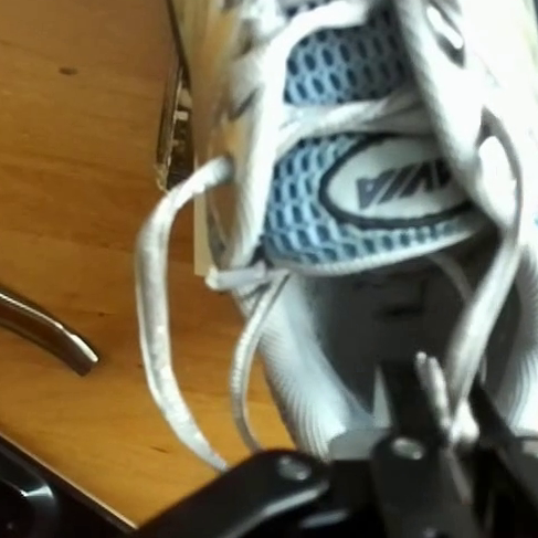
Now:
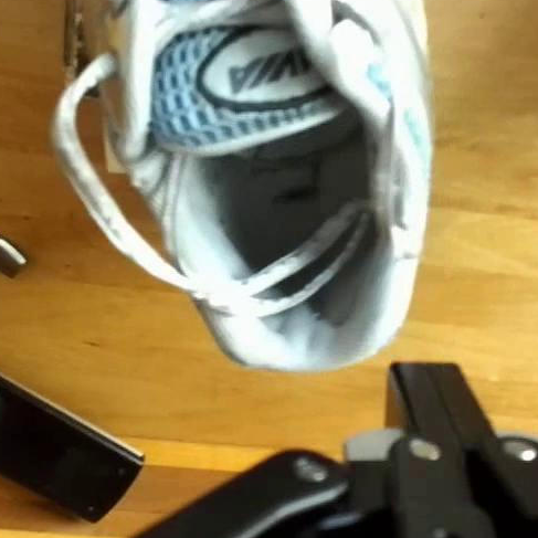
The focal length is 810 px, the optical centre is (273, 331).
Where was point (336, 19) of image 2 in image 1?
[485, 129]
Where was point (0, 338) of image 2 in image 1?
[63, 437]
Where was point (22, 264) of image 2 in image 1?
[94, 362]
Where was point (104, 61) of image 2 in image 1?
[216, 165]
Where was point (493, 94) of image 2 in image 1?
out of view
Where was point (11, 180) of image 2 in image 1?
[90, 275]
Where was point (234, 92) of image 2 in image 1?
[362, 206]
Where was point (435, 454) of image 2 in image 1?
on the gripper
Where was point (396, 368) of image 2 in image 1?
moved
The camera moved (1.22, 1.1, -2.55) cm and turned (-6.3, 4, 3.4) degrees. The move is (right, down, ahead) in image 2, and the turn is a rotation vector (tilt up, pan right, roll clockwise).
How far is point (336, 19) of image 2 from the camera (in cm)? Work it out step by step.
Same point in image 1: (485, 129)
Lens distortion: small
Corrected for the turn = (485, 129) rotated by (6.3, -4, -3.4) degrees = (417, 24)
Disparity in x = 417 − 336 = 81 px
Pixels from centre = 417 − 273 = 144 px
Depth = (focal length × move right − pixels from centre × move ahead) / disparity = (810 × 1.22 − 144 × (-2.55)) / 81 = (988.2 − (-367.2)) / 81 = 1355.4 / 81 = 16.7 cm
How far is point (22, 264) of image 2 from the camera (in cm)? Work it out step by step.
Same point in image 1: (94, 362)
Lens distortion: small
Corrected for the turn = (94, 362) rotated by (6.3, -4, -3.4) degrees = (33, 285)
Disparity in y = 285 − 264 = 21 px
Pixels from centre = 285 − 331 = -46 px
Depth = (focal length × move down − pixels from centre × move ahead) / disparity = (810 × 1.1 − (-46) × (-2.55)) / 21 = (891 − 117.3) / 21 = 773.7 / 21 = 36.8 cm
